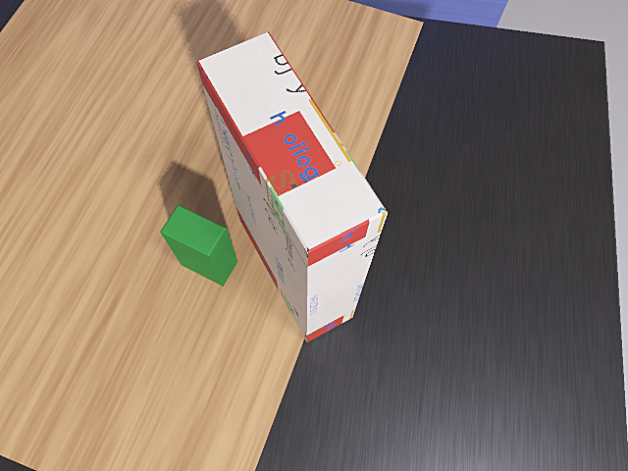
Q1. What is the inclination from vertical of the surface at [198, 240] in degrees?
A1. ~90°.

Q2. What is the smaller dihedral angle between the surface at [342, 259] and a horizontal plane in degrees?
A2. ~90°.

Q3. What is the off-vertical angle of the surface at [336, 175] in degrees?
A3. ~90°.

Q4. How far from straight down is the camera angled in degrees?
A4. ~22°.

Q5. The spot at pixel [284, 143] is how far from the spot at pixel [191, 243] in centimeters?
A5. ~10.6 centimeters.

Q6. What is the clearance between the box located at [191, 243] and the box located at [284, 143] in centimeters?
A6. ~1.3 centimeters.

